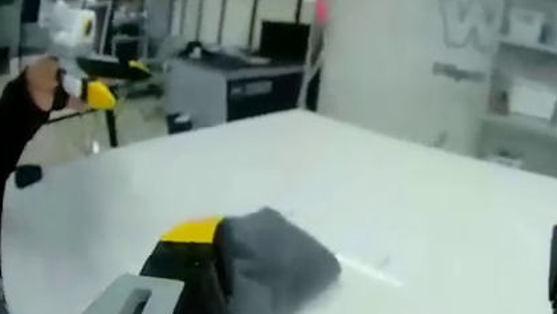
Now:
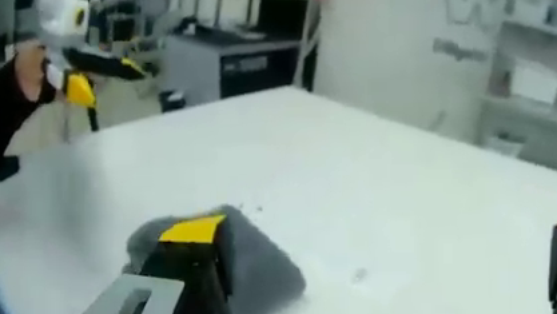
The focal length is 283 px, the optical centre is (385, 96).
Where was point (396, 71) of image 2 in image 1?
[397, 94]
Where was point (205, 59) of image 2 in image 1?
[211, 82]
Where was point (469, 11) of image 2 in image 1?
[466, 33]
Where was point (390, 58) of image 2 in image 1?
[391, 81]
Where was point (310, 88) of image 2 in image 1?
[315, 112]
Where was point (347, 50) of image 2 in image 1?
[350, 74]
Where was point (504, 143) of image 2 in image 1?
[505, 159]
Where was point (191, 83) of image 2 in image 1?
[197, 106]
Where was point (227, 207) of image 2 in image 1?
[269, 210]
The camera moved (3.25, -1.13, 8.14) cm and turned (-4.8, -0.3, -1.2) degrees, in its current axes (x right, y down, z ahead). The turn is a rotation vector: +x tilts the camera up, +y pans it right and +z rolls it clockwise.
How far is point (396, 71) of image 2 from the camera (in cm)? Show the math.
In image 1: (397, 94)
Lens distortion: small
Without the rotation = (397, 94) rotated by (4.8, 0.3, 1.2) degrees = (399, 70)
Parallax in x = 399 - 396 = 3 px, too small to triangulate
Depth: about 266.2 cm
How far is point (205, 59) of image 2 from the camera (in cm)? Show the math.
In image 1: (211, 82)
Lens distortion: too large to triangulate
Depth: about 192.6 cm
